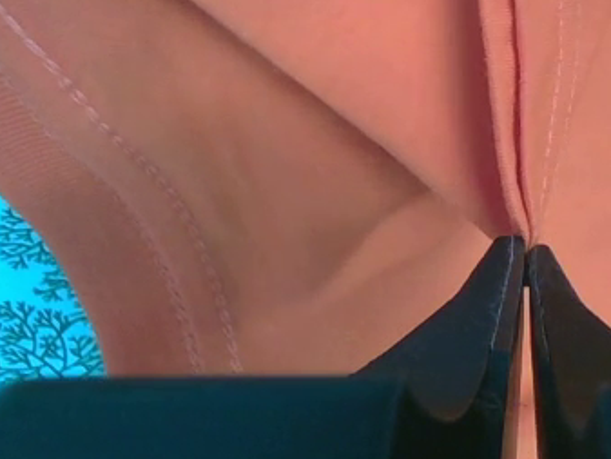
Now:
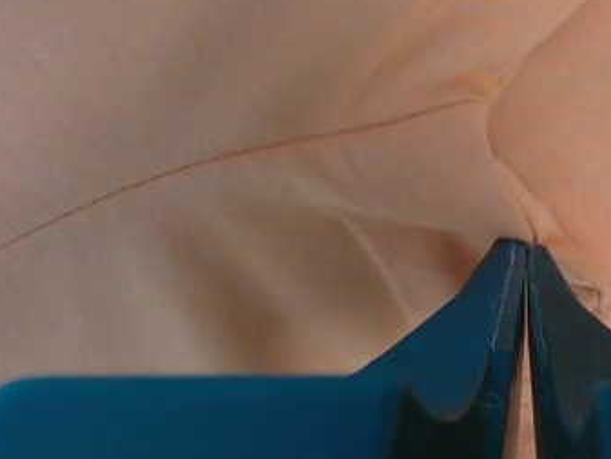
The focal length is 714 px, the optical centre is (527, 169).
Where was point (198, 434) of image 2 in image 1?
on the gripper
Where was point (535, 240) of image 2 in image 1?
moved
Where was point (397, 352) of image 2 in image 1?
on the gripper
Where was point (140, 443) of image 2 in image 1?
on the gripper
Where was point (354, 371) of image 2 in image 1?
on the gripper
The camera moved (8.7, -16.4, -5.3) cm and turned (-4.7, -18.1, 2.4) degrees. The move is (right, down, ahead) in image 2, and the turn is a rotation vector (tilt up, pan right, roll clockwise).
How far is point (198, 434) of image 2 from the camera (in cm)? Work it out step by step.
Match in image 1: it moves with the camera, so can't triangulate
Depth ≈ 3.2 cm
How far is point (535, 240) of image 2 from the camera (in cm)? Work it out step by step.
Match in image 1: it moved, so can't triangulate
Depth ≈ 15.9 cm
